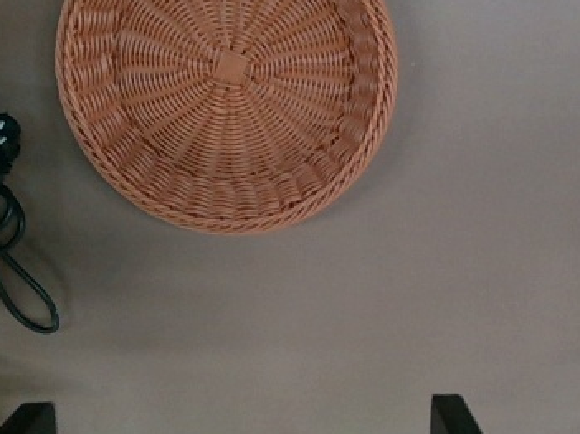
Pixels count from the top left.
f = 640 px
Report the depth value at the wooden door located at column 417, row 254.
Not in view.
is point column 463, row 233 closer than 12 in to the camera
No.
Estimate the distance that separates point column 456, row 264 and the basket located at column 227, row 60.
12.2 in.
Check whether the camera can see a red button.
No.
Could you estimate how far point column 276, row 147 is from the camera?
24.1 in.
